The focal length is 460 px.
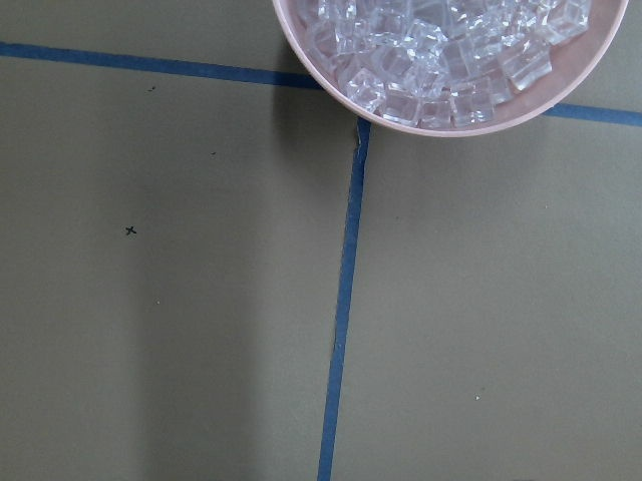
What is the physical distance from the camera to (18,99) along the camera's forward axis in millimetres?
346

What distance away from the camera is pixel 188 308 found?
359 millimetres

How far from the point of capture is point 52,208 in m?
0.352

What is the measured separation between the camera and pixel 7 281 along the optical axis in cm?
35.5

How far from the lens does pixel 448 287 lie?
360mm

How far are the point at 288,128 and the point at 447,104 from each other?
0.119m

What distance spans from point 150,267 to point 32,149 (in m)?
0.124

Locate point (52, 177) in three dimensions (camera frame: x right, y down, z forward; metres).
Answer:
(-0.204, -0.046, 0.350)

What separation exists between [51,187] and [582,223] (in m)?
0.407

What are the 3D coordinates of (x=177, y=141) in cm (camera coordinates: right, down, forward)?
(-11.0, -7.3, 35.0)

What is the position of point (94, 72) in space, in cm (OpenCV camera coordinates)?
(-17.0, -12.4, 34.6)

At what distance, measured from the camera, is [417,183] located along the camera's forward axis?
354mm

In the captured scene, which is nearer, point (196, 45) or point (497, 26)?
point (497, 26)

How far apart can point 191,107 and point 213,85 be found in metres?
0.023

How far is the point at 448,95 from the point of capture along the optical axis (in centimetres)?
29.5

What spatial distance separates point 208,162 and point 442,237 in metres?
0.188

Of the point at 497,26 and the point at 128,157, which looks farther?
the point at 128,157

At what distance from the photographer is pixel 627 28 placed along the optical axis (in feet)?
1.144

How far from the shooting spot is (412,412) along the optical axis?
0.366 m

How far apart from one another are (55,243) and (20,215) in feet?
0.109
